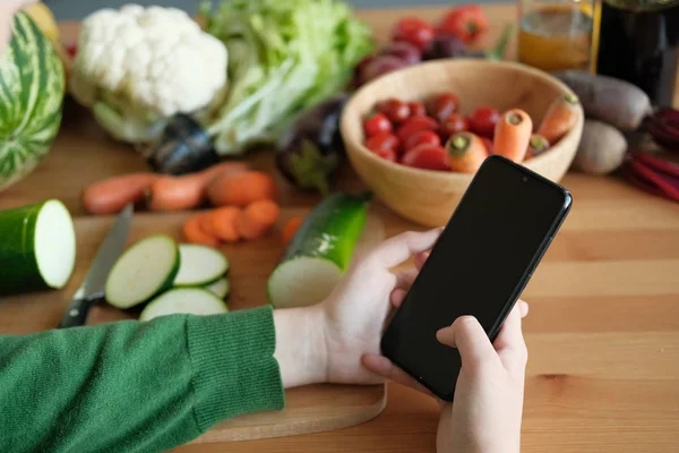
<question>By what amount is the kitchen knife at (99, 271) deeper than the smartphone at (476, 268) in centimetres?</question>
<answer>14.2</answer>
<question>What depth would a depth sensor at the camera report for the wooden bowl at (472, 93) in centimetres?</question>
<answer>103.8</answer>
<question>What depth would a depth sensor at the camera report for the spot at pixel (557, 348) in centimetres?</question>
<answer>85.2</answer>
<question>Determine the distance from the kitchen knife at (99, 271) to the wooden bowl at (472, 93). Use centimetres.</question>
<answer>38.1</answer>
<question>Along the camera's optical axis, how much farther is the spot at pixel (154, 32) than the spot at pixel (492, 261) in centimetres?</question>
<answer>31.1</answer>
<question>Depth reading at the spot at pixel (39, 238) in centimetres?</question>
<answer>93.1</answer>
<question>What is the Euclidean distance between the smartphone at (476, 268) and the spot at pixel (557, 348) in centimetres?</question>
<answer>10.3</answer>
